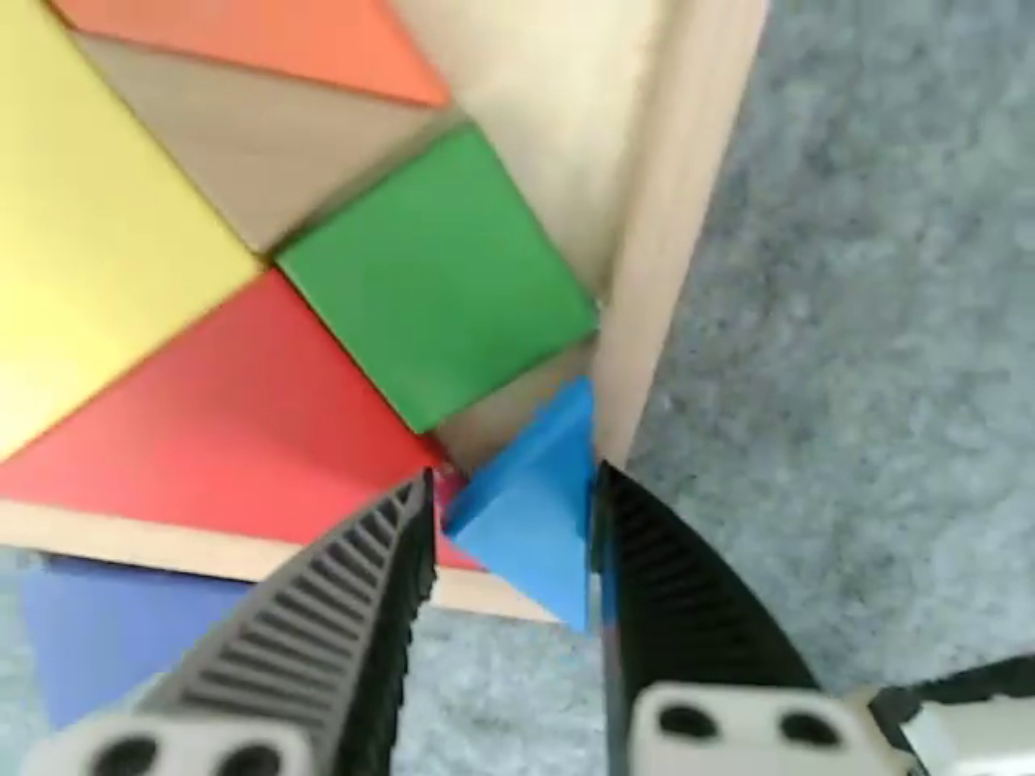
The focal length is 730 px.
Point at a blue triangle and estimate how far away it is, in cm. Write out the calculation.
Pixel: (544, 514)
Edges: (452, 500), (591, 504)
Size in pixels = sqrt((591 - 452)^2 + (504 - 500)^2) = 139 px
Actual size ≈ 2.5 cm
Distance from the camera = focal length * actual size / size in pixels = 730 * 2.5 / 139 = 13.1 cm
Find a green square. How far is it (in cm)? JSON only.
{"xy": [435, 274], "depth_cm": 11.3}
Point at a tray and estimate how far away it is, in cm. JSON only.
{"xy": [675, 241], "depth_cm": 11.6}
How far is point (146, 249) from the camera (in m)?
0.110
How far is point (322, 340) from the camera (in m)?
0.117
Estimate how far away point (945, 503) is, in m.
0.146
